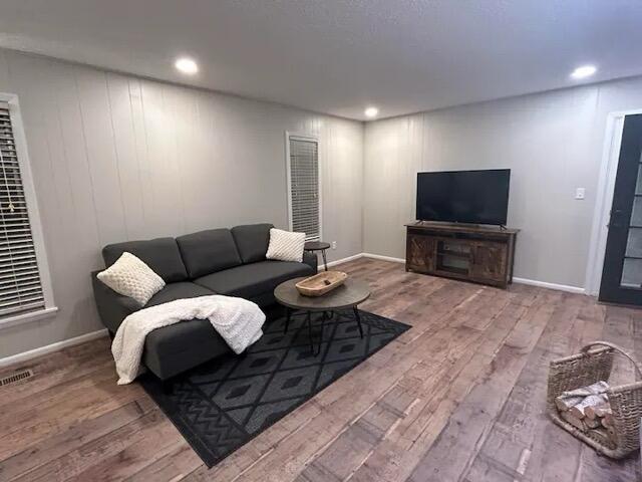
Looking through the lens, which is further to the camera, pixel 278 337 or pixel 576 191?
pixel 576 191

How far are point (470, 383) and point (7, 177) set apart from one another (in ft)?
12.4

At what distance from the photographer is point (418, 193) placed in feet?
15.8

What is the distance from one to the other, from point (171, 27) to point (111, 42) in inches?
23.0

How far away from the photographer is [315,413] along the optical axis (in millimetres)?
1982

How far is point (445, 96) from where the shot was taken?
397 centimetres

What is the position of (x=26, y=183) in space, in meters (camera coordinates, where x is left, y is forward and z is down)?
(2.35, 2.56, -0.46)

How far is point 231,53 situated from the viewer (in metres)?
2.56

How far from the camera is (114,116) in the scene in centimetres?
298

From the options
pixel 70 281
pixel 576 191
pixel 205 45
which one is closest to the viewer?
pixel 205 45

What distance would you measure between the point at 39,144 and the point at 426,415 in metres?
3.53

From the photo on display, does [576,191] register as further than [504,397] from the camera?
Yes

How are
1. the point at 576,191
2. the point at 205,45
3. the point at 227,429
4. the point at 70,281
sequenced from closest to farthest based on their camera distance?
the point at 227,429
the point at 205,45
the point at 70,281
the point at 576,191

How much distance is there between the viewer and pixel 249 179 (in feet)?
13.5

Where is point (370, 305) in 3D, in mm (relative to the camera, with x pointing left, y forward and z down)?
(-561, 3617, 731)

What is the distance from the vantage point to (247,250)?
148 inches

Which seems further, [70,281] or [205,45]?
[70,281]

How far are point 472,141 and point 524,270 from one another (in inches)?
74.1

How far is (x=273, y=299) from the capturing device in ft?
10.8

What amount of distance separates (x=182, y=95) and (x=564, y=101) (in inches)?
170

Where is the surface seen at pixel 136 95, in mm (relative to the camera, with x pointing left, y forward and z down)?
(1777, 3092, -1399)

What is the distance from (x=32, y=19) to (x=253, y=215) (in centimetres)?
261

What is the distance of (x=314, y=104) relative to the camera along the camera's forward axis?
4285 mm
